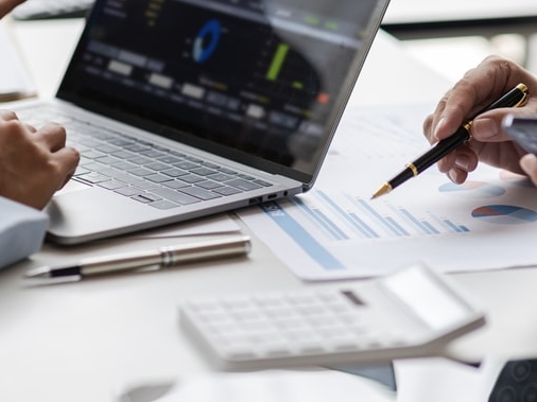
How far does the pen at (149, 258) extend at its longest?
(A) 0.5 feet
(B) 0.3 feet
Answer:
(A) 0.5 feet
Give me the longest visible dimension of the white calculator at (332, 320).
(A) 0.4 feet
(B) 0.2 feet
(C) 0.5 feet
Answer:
(C) 0.5 feet
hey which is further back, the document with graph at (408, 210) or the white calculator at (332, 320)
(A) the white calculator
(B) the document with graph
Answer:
(B) the document with graph
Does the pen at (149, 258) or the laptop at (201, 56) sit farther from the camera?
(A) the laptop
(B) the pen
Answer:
(A) the laptop
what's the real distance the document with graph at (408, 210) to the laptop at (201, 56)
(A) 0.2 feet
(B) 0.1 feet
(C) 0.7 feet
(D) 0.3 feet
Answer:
(C) 0.7 feet
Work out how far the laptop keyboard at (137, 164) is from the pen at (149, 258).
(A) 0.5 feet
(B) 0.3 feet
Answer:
(A) 0.5 feet
